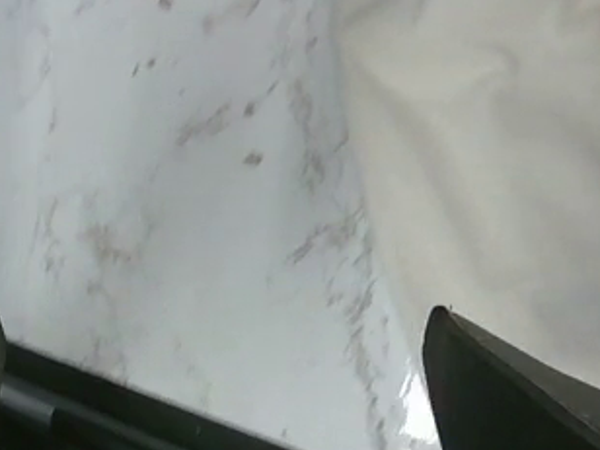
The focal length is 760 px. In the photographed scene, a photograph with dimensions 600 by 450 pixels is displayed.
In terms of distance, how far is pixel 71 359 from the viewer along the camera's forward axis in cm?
45.2

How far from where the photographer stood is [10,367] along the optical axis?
0.477 metres

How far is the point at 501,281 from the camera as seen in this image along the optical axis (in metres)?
0.335

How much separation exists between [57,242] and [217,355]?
0.429 ft

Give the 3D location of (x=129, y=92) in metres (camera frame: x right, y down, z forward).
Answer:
(-0.097, -0.076, 0.427)

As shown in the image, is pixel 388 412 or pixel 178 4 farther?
pixel 178 4

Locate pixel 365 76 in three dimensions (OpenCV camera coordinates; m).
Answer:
(0.030, -0.069, 0.361)

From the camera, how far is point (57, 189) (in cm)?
45.4

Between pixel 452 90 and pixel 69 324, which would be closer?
pixel 452 90

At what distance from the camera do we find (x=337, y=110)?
1.208ft

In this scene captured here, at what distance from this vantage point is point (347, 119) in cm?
36.5

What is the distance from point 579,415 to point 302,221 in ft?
0.931

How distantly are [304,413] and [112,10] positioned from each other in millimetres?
250

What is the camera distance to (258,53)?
387 millimetres

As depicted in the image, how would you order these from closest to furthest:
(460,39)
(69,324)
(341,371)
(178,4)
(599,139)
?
(599,139), (460,39), (341,371), (178,4), (69,324)

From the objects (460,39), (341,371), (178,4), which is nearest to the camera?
(460,39)

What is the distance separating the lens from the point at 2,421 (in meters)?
0.467

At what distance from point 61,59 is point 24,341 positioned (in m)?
0.179

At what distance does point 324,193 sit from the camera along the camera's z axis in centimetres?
37.2

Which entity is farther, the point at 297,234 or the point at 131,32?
the point at 131,32

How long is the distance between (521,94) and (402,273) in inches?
3.66

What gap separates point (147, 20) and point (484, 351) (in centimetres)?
34.5

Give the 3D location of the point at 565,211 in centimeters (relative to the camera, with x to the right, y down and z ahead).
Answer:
(10.8, -0.6, 32.3)
